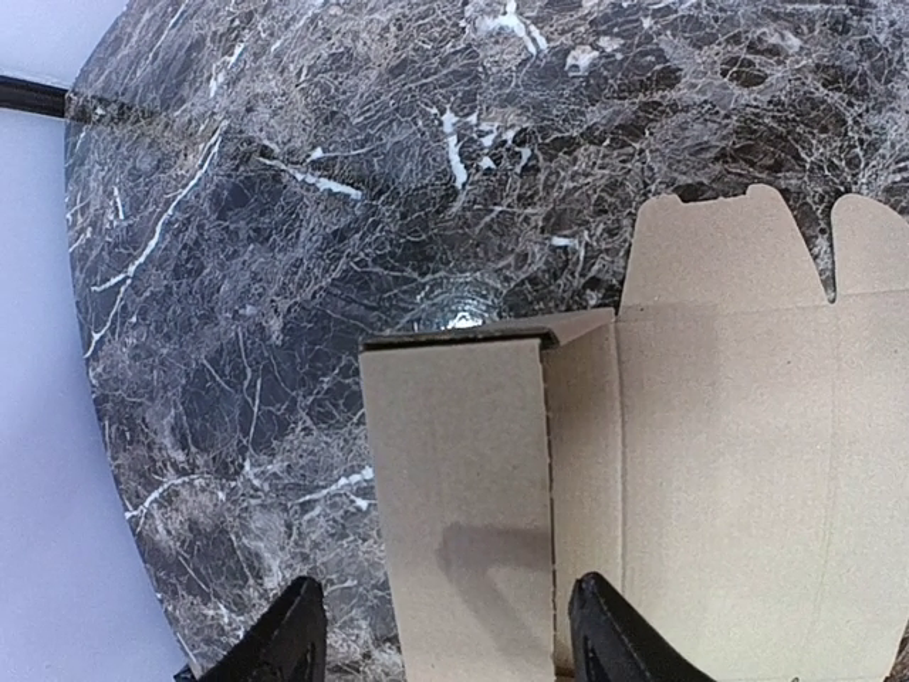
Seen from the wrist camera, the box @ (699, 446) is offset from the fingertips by 0.098 metres right.
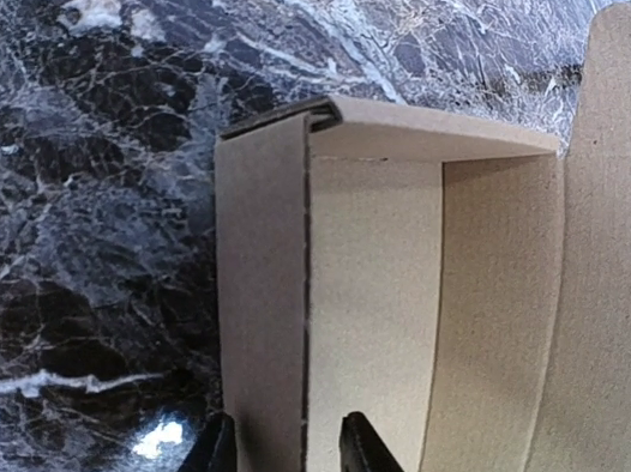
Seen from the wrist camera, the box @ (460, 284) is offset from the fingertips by 0.061 metres right.
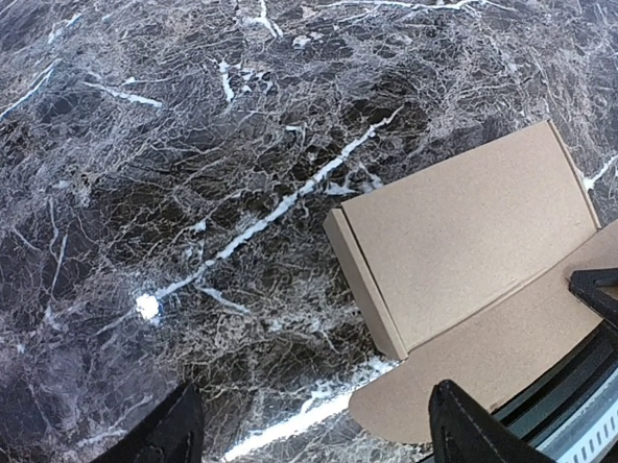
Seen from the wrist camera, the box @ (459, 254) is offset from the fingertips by 0.079 metres right.
